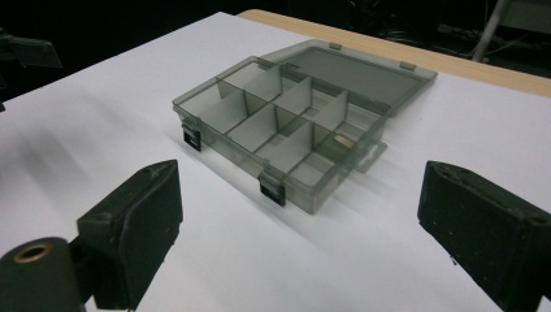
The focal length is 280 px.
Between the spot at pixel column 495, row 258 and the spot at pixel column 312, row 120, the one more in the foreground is the spot at pixel column 495, row 258.
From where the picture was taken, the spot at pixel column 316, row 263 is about 8.5 in away.
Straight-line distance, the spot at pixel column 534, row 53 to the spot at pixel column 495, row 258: 77.4 in.
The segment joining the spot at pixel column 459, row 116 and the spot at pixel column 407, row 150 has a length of 3.4 in.
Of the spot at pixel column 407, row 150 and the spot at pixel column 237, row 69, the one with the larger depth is the spot at pixel column 237, row 69.
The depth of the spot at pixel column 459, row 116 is 12.4 in.
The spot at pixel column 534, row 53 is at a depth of 56.9 in.
